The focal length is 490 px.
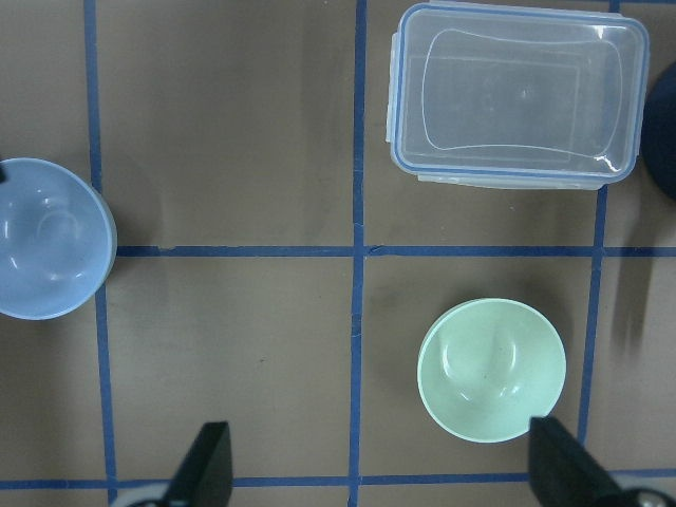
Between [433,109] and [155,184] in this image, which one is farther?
[155,184]

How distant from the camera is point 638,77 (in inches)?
15.24

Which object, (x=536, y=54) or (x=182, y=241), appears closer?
(x=536, y=54)

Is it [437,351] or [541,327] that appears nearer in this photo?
[541,327]

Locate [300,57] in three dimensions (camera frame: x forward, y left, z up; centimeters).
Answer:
(44.7, 4.0, 17.7)

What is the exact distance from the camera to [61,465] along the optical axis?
0.490 metres

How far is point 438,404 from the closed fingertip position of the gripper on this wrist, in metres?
0.317

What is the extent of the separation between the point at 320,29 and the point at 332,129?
3.54 inches

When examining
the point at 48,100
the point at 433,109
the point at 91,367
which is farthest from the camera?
the point at 91,367

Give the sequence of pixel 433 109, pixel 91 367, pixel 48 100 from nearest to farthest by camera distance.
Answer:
1. pixel 433 109
2. pixel 48 100
3. pixel 91 367

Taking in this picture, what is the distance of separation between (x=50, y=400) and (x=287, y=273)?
10.55 inches

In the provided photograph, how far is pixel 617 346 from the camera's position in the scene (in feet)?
1.637

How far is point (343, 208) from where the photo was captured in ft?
1.535

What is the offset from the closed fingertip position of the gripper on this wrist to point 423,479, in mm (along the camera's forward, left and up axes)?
(349, -71, -179)

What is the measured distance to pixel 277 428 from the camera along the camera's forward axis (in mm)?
494

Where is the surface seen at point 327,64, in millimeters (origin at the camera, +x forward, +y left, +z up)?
(449, 15, 171)

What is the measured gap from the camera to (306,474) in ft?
1.650

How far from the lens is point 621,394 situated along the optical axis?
1.661 feet

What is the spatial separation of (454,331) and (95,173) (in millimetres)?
373

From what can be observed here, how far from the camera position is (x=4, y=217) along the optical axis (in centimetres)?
43.8

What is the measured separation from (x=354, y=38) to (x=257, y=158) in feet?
0.466

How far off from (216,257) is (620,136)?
1.209 feet

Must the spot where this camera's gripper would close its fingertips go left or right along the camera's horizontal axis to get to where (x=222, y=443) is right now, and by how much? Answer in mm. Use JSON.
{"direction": "left", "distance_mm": 44}

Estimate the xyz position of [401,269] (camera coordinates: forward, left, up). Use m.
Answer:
(0.478, -0.056, -0.019)

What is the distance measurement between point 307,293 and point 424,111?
20.3cm

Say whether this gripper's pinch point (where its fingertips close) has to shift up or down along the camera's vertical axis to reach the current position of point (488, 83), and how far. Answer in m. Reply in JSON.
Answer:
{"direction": "up", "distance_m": 0.191}

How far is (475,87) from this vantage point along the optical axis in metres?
0.384
